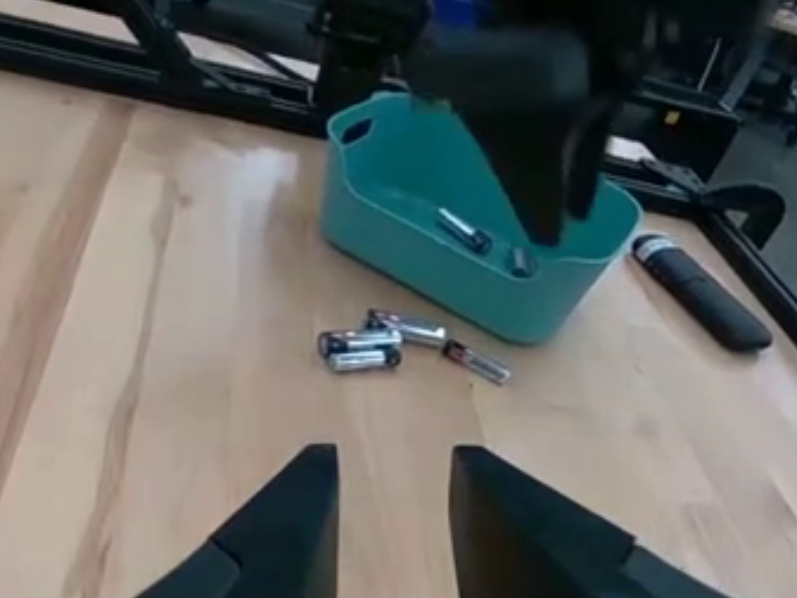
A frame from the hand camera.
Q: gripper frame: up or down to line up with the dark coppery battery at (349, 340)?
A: down
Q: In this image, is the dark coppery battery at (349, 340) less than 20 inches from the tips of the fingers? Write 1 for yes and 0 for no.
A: 1
